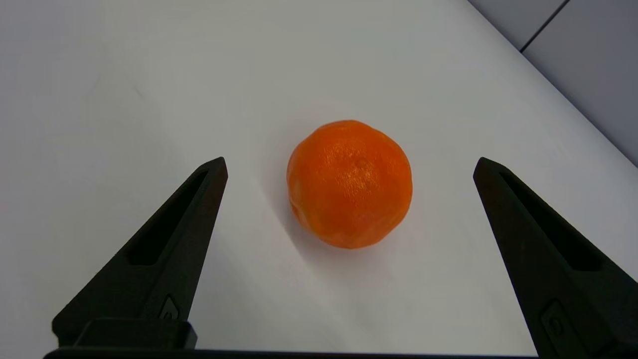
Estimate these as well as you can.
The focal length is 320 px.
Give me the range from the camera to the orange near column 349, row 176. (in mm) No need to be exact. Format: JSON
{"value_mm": 176}
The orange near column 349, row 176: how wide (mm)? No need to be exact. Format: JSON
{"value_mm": 78}
